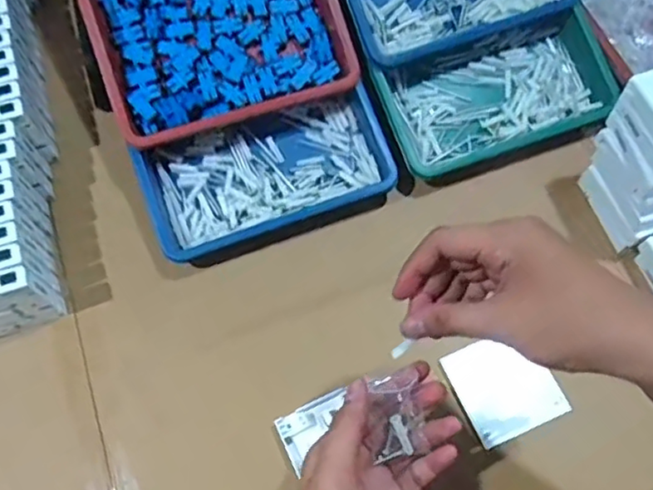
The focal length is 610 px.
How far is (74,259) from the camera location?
0.599 metres

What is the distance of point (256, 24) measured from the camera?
0.605 meters

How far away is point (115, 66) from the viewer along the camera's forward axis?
0.576m

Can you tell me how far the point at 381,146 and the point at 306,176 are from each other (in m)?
0.082

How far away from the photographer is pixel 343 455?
0.360m

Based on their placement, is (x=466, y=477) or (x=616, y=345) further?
(x=466, y=477)

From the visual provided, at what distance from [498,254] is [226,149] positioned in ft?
1.174

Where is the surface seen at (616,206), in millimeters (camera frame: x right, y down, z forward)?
(273, -36, 573)

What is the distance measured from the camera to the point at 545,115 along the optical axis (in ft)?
2.101

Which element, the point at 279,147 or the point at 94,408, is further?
the point at 279,147

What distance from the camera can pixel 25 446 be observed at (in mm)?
536

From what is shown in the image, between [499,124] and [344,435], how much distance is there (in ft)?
1.316

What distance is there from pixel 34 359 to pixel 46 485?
11.3cm

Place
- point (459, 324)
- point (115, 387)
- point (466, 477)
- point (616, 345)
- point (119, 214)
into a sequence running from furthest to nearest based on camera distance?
point (119, 214), point (115, 387), point (466, 477), point (459, 324), point (616, 345)

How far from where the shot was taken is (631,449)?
519mm

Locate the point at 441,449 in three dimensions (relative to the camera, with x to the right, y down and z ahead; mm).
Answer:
(77, 137, 406)

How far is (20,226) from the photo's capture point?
1.737 feet

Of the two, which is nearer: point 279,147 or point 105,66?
point 105,66

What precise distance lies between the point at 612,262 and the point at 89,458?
522 mm

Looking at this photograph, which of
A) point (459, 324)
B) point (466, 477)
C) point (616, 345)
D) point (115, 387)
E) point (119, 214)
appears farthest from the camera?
point (119, 214)

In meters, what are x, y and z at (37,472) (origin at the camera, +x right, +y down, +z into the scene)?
(-0.250, 0.197, 0.527)

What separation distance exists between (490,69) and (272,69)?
9.17 inches

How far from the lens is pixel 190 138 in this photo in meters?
0.611
